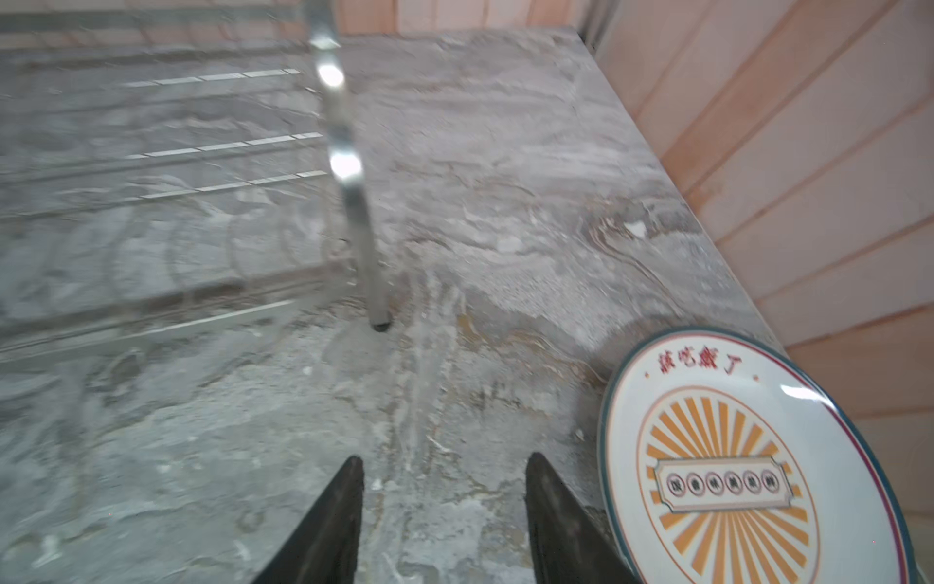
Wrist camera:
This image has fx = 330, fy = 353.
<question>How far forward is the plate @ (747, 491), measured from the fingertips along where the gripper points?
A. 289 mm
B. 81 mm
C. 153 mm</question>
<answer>B. 81 mm</answer>
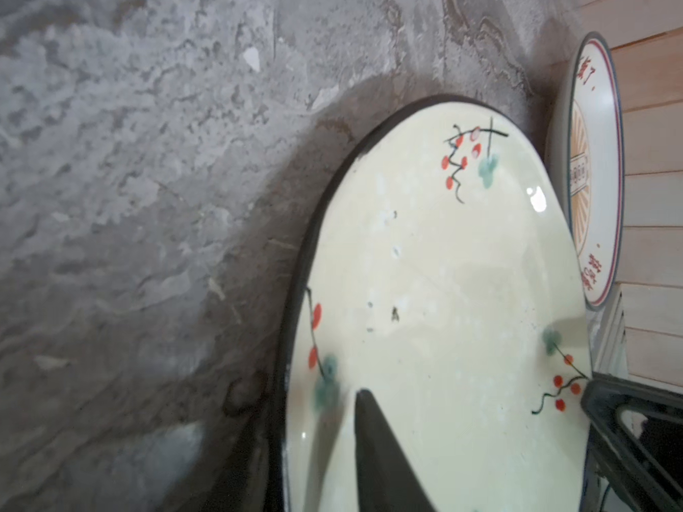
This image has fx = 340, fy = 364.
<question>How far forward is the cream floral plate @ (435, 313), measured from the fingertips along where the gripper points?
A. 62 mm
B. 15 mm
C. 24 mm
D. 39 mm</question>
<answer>D. 39 mm</answer>
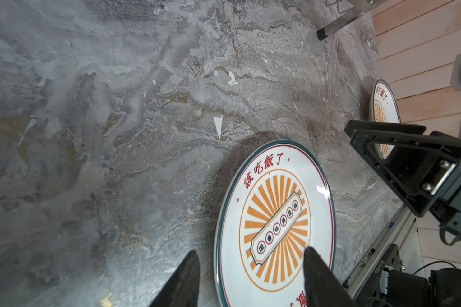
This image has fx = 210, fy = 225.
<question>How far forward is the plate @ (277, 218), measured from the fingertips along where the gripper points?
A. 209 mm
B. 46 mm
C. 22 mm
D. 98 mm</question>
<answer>D. 98 mm</answer>
